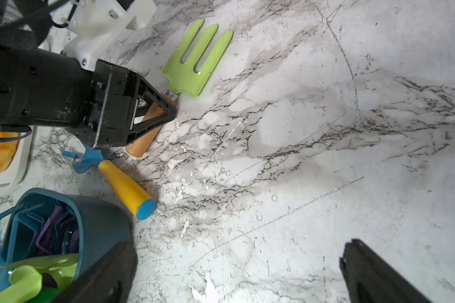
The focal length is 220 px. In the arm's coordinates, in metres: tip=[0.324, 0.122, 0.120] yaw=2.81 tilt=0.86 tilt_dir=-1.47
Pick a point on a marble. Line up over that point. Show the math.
Marble: at (370, 123)
Going straight down, the gripper lands at: (295, 228)
Gap right in the image: about 0.068 m
Gap up in the image: about 0.079 m
Image right, in the arm's axes = (cos(yaw), sin(yaw)) = (cos(2.81), sin(2.81)) = (-0.946, 0.326)
Image up, in the arm's axes = (-sin(yaw), cos(yaw)) = (-0.326, -0.946)
Move = gap right * image right + gap up * image up = 0.068 * (-0.946, 0.326) + 0.079 * (-0.326, -0.946) = (-0.090, -0.053) m
Goal = tip + move = (0.324, 0.122) + (-0.090, -0.053) = (0.234, 0.069) m
Length of the move = sqrt((-0.090)^2 + (-0.053)^2) = 0.104 m
Lined up before moving (within 0.02 m)? 0.104 >= 0.02, so no
